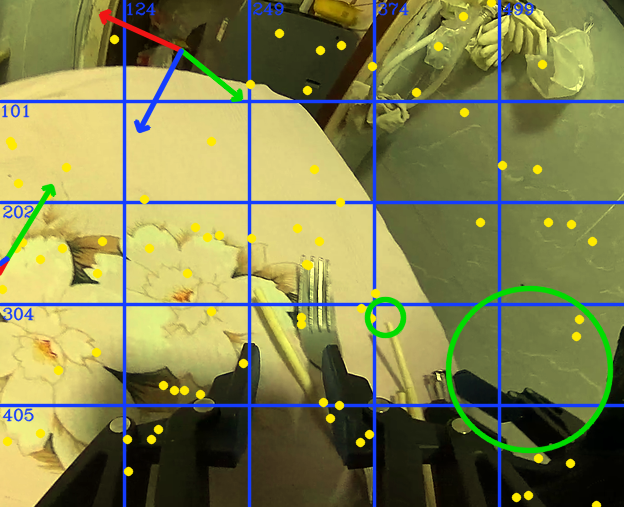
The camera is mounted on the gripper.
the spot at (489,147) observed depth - 525 mm
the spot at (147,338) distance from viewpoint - 99 mm
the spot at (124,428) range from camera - 53 mm
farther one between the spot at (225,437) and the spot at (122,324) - the spot at (122,324)
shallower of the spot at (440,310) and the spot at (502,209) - the spot at (502,209)
